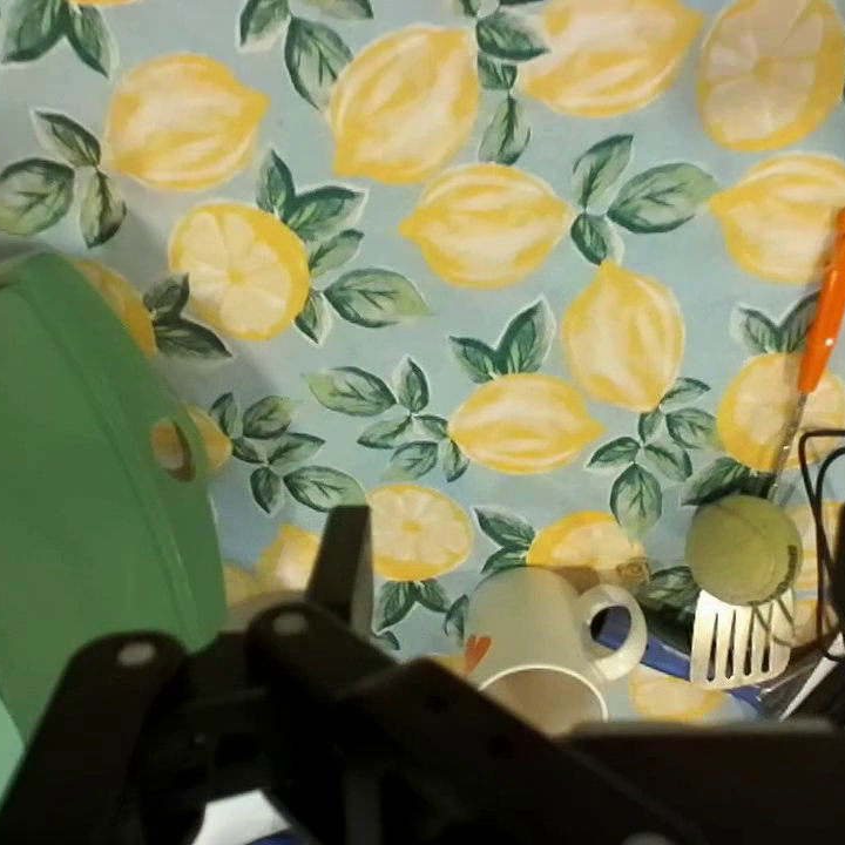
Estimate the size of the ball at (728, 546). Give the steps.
Physical size ~ 6.3 cm
Endpoints: (687, 538), (799, 562)
Size in the image = sqrt((799 - 687)**2 + (562 - 538)**2) = 115 px
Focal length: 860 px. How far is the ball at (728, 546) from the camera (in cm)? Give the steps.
Distance = focal length * physical size / size in the image = 860 * 6.3 / 115 = 47.1 cm
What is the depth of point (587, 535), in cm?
55.0
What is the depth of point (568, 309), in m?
0.485
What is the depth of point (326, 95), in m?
0.438
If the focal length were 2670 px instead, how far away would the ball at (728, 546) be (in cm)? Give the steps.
Distance = focal length * physical size / size in the image = 2670 * 6.3 / 115 = 146.3 cm
